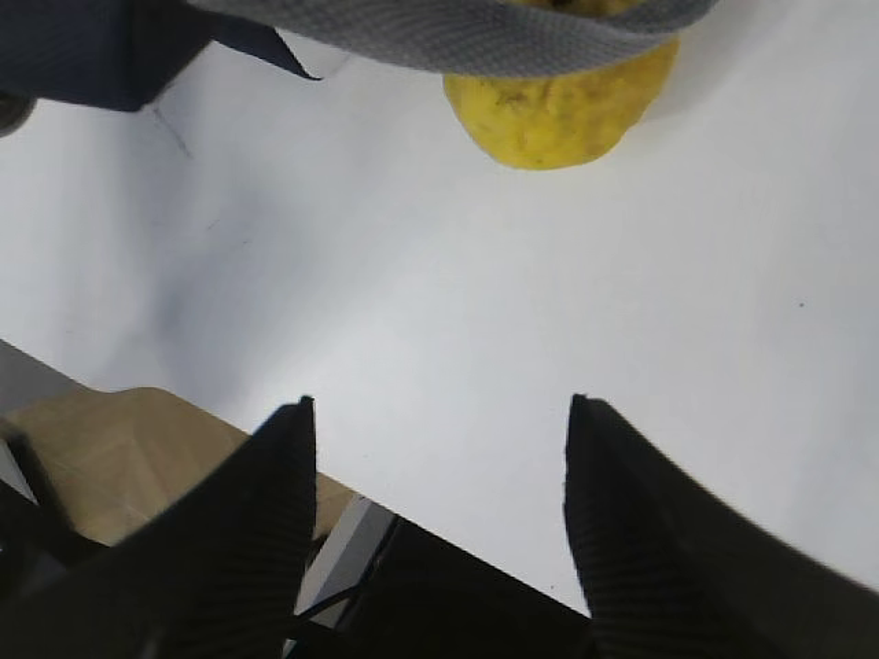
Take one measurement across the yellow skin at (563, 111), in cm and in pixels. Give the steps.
Physical size ≈ 6.4 cm
Opposite edges: (464, 127), (654, 98)
Size in pixels = √((654 - 464)² + (127 - 98)²) = 192 px
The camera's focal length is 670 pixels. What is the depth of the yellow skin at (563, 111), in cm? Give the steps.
Depth = focal length × physical size / size in pixels = 670 × 6.4 / 192 = 22.3 cm
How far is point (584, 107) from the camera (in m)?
0.215
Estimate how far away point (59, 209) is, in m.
0.411
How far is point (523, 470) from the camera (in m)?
0.314
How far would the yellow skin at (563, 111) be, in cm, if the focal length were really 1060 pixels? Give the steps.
Depth = focal length × physical size / size in pixels = 1060 × 6.4 / 192 = 35.3 cm
